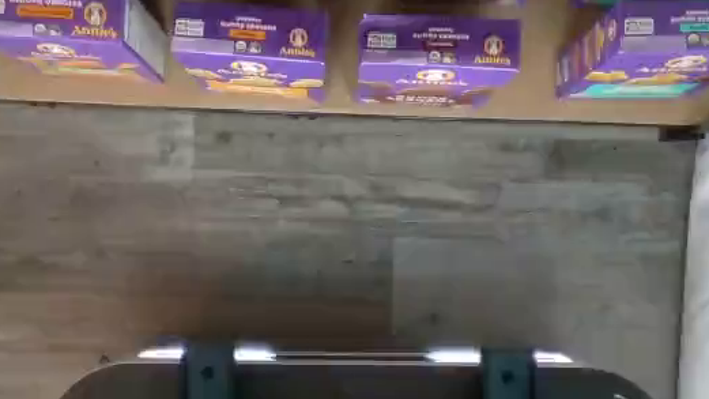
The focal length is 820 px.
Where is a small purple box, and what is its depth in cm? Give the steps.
Pixel: (249, 52)
Edges: (173, 41), (324, 50)
Size in the image = √((324 − 173)² + (50 − 41)²) = 151 px
Physical size ≈ 13.4 cm
Distance = focal length × physical size ÷ size in the image = 820 × 13.4 ÷ 151 = 72.8 cm
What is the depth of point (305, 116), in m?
0.995
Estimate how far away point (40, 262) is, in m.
1.010
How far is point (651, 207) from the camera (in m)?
0.989
